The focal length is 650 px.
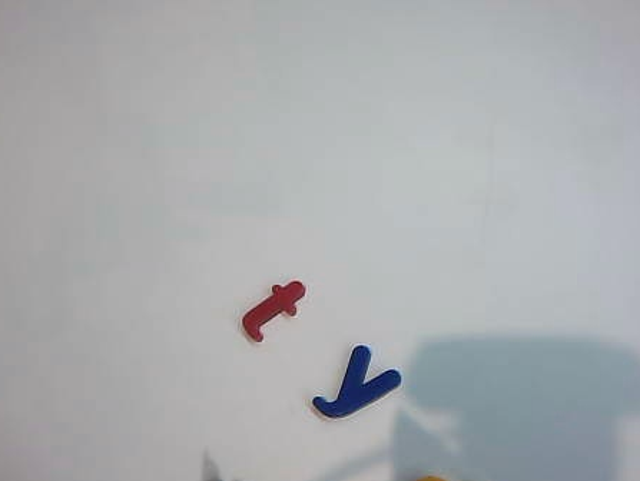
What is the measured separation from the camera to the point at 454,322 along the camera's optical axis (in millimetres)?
270

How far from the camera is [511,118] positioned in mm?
298

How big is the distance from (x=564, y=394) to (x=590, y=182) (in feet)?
0.294

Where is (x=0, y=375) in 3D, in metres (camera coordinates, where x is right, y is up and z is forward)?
(-0.149, -0.063, 0.298)

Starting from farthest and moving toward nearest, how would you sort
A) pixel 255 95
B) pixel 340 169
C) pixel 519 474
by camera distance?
pixel 255 95 → pixel 340 169 → pixel 519 474

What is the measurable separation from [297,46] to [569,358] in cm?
19.6

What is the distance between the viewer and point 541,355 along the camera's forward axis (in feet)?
0.850

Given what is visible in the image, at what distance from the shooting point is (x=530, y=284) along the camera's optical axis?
0.884ft

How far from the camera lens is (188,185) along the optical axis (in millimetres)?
316

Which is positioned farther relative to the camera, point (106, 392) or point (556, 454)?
point (106, 392)

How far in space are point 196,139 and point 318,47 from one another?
0.077 metres

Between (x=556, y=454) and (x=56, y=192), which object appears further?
(x=56, y=192)

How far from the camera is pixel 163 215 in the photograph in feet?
1.025

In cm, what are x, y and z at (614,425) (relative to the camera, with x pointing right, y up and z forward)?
(10.8, -6.8, 24.6)

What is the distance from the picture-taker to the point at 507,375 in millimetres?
259

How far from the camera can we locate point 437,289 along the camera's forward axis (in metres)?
0.275

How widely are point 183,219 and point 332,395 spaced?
111 mm

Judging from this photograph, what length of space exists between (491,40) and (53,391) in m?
0.260

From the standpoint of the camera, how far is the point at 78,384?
28.9 centimetres

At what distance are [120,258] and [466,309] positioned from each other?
0.161 meters

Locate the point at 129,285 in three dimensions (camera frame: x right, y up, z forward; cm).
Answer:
(-9.0, -2.1, 30.2)

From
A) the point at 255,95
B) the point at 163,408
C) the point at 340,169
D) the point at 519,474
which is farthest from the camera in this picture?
the point at 255,95

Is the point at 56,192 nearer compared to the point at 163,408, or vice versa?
the point at 163,408
